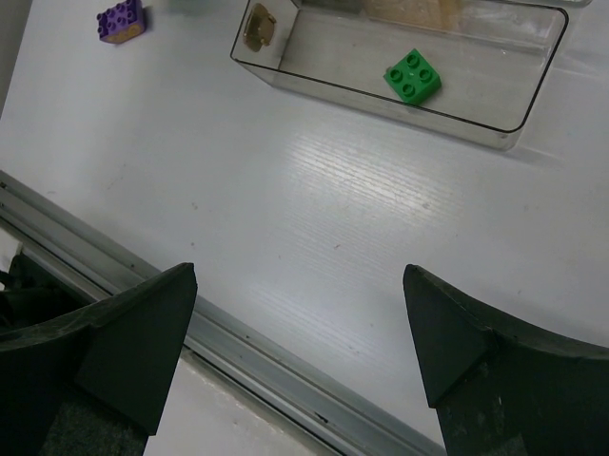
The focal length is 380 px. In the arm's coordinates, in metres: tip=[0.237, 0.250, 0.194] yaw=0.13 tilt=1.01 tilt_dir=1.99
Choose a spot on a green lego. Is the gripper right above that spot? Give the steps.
Green lego: at (413, 78)
Spot straight below the gripper: (396, 263)
Offset right in the image ≈ 0.022 m
Offset up in the image ≈ 0.143 m
Image right, in the arm's axes = (cos(yaw), sin(yaw)) = (cos(0.13), sin(0.13)) = (0.992, 0.130)
Image up, in the arm's axes = (-sin(yaw), cos(yaw)) = (-0.130, 0.992)
Move = offset right · image right + offset up · image up = 0.022 · (0.992, 0.130) + 0.143 · (-0.130, 0.992) = (0.003, 0.145) m
Goal = tip + move = (0.237, 0.250) + (0.003, 0.145) = (0.240, 0.395) m
Distance to move = √(0.003² + 0.145²) = 0.145 m
Lined up (within 0.02 m)? 0.145 ≥ 0.02, so no
